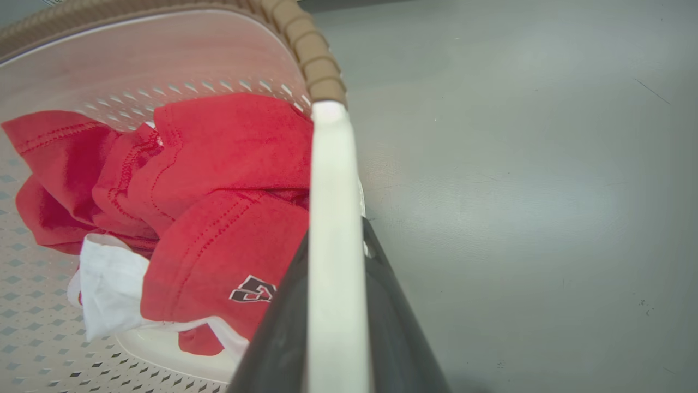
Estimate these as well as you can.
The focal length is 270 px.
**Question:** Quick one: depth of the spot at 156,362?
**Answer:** 22.0 centimeters

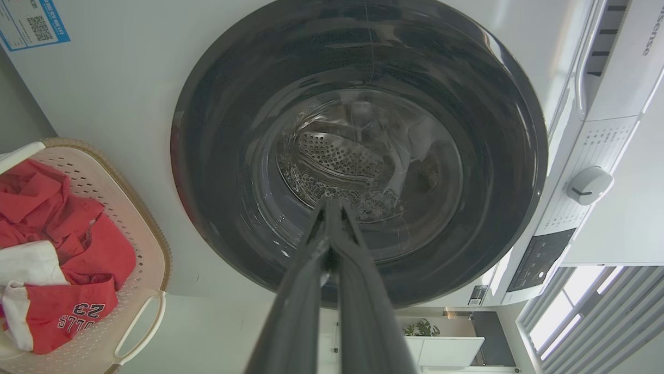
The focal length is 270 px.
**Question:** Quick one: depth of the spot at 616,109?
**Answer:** 32.3 centimeters

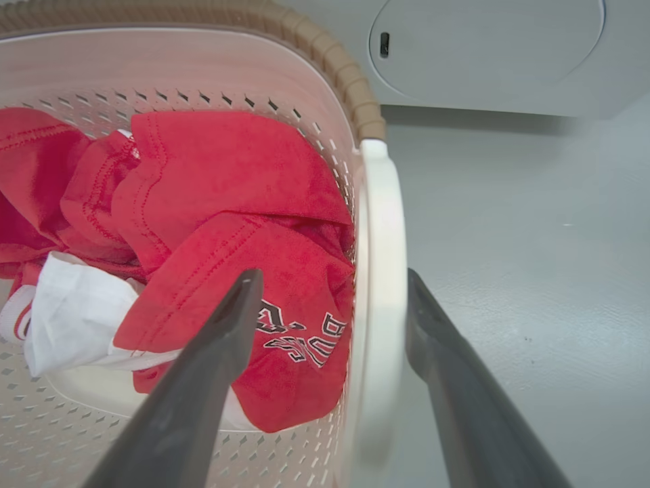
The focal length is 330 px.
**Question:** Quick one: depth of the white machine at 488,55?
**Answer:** 19.6 centimeters

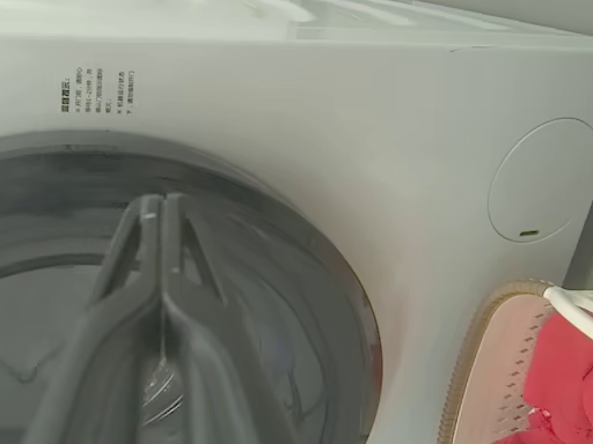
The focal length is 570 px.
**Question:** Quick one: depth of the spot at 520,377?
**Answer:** 52.0 centimeters

